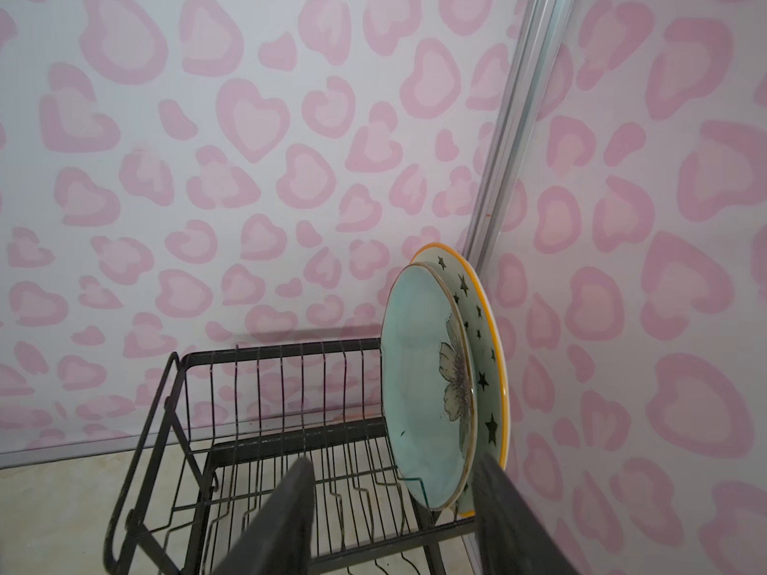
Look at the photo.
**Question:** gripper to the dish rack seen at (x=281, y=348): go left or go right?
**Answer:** left

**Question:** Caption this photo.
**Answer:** Two decorated plates stand in a black wire rack against a pink-patterned wall.

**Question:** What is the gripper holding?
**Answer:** Nothing visible

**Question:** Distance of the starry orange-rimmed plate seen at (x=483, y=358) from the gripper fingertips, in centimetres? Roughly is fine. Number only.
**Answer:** 15

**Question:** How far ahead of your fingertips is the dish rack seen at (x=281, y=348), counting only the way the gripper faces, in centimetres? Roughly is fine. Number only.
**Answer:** 25

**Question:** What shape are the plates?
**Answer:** The plates are round.

